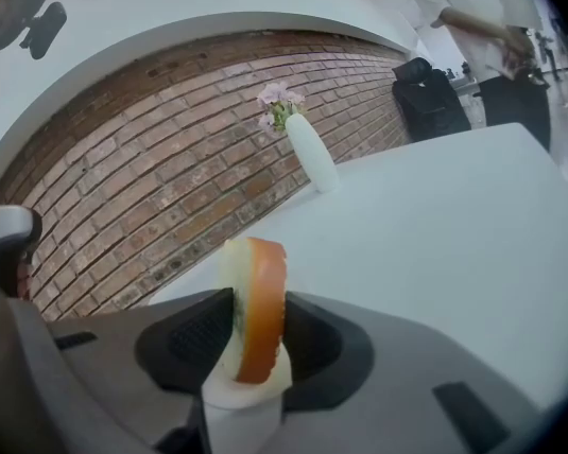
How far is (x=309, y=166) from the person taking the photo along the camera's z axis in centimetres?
37.6

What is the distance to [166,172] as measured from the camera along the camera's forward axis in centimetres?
35.2

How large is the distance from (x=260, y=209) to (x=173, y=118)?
0.39 meters

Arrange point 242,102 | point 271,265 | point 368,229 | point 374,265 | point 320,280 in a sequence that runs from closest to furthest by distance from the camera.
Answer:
point 271,265 < point 374,265 < point 320,280 < point 368,229 < point 242,102

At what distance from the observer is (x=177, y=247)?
1.279 feet

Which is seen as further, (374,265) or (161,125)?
(161,125)

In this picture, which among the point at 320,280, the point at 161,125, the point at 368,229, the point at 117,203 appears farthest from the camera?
the point at 161,125

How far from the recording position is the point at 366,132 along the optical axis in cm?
73.0

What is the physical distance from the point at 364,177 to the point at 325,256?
0.798 ft

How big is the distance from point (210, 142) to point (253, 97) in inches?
9.12

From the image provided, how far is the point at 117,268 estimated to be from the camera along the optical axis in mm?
305

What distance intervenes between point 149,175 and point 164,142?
10.4 centimetres

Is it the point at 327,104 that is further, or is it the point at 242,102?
the point at 327,104

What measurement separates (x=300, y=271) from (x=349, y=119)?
0.79 m

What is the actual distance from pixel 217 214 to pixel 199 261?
5.82 inches

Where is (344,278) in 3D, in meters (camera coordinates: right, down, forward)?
(0.064, 0.054, 0.165)

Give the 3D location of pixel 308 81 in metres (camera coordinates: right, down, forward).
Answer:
(0.127, -0.622, 0.538)

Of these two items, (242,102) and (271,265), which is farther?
(242,102)

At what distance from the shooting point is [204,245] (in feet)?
1.40

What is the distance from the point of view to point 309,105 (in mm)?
548

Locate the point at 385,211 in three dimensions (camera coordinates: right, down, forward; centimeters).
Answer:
(14.6, -2.0, 21.3)

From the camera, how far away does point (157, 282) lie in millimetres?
368

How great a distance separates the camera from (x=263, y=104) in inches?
12.49
